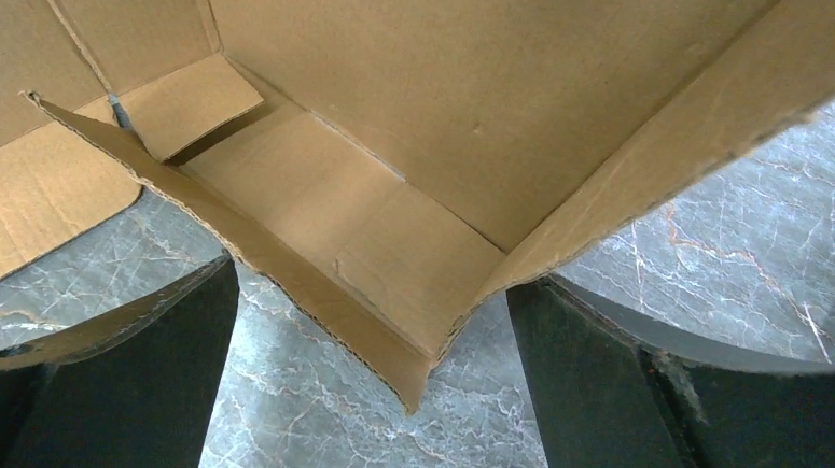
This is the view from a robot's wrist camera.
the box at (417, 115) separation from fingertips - 2.5 inches.
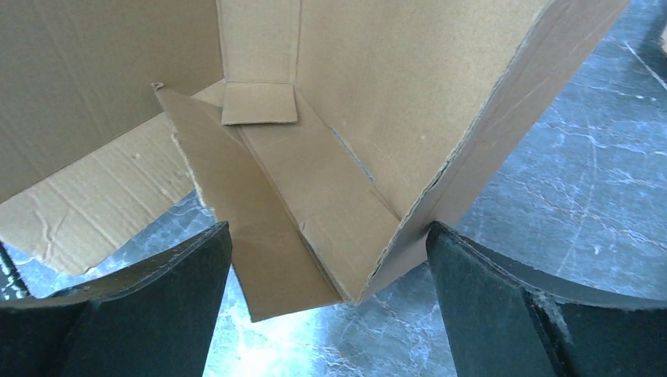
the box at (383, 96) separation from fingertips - 3.0 inches.
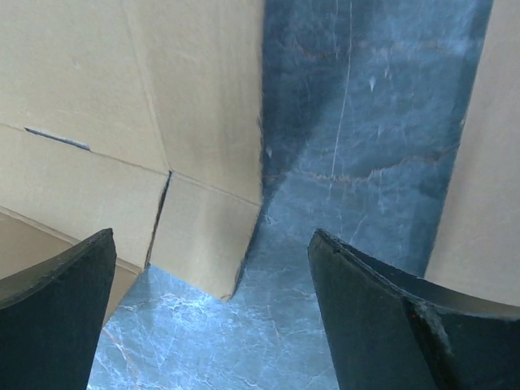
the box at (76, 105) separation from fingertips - 4.4 inches.
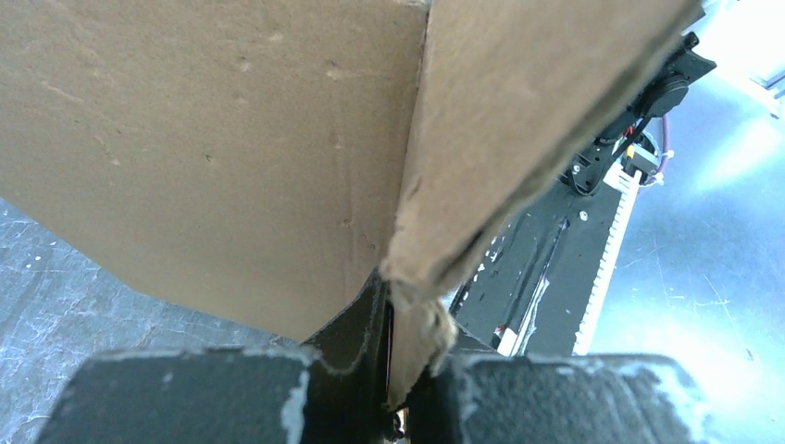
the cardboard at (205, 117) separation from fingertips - 3.2 inches.
